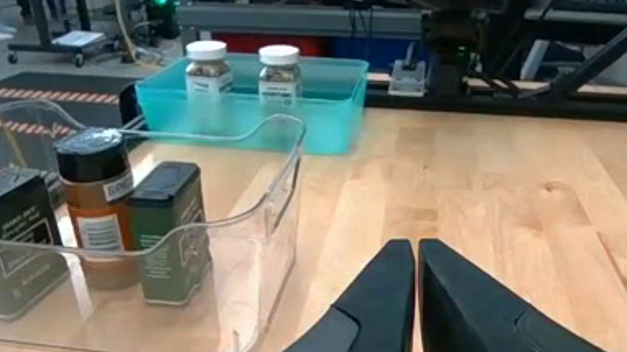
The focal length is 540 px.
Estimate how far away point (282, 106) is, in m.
0.599
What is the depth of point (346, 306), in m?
0.075
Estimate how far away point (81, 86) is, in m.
3.568
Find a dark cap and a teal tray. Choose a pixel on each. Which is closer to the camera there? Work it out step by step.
Dark cap: at (89, 153), depth ≈ 34.4 cm
Teal tray: at (196, 115), depth ≈ 61.3 cm
Compare the depths: 34.4 < 61.3
Closer to the camera: dark cap
